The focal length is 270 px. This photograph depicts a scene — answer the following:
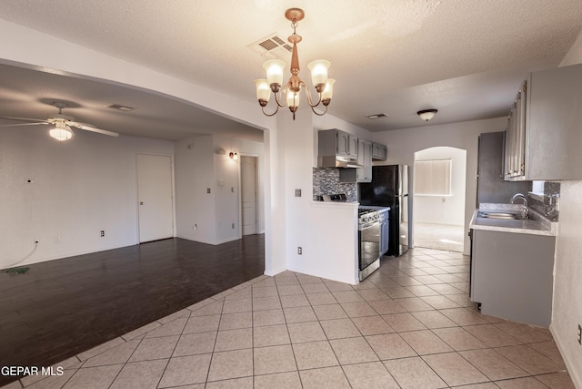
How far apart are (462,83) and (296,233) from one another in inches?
110

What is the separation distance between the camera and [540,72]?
6.12ft

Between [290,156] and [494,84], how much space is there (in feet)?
8.42

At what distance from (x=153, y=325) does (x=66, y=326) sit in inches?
33.0

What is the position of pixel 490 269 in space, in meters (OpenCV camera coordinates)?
(1.96, 0.73, 2.64)

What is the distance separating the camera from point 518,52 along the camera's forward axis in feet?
7.29

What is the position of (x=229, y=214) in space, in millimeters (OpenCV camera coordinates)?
(-1419, 463, 6227)

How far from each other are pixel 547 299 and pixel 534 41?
86.0 inches

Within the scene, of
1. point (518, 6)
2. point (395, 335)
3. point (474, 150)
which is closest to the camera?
point (518, 6)

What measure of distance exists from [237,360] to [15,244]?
480 cm

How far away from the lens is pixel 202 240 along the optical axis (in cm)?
613

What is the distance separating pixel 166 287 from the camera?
3527 millimetres

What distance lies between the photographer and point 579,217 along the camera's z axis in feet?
6.11

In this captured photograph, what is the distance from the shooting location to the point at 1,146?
429 cm

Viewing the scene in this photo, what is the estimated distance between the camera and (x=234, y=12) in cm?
167

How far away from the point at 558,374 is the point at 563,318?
1.51 ft

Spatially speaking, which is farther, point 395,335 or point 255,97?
point 255,97

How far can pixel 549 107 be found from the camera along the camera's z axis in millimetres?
1853

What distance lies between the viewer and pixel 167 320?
2.64 meters

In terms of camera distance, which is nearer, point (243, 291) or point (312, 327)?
point (312, 327)

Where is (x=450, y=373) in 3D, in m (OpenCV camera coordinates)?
(1.11, 1.24, 1.87)

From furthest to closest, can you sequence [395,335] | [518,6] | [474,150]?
1. [474,150]
2. [395,335]
3. [518,6]

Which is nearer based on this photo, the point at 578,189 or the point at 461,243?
the point at 578,189
